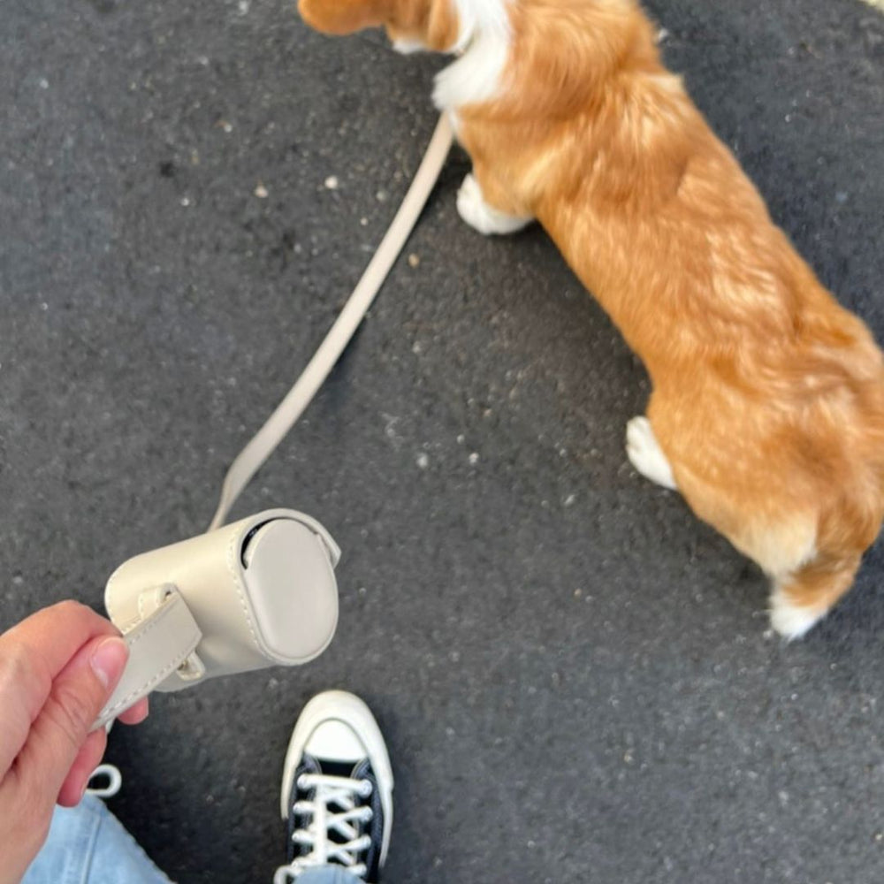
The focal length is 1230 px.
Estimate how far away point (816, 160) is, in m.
1.146
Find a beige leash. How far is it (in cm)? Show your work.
Location: (339, 326)
Opposite edges: (212, 528), (453, 135)
Size in the image = √((453 - 212)² + (528 - 135)²) = 461 px
Actual size ≈ 42.0 cm
Depth = focal length · actual size / size in the image = 1230 · 42.0 / 461 = 112.1 cm
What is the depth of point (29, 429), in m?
1.147
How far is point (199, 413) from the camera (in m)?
1.146
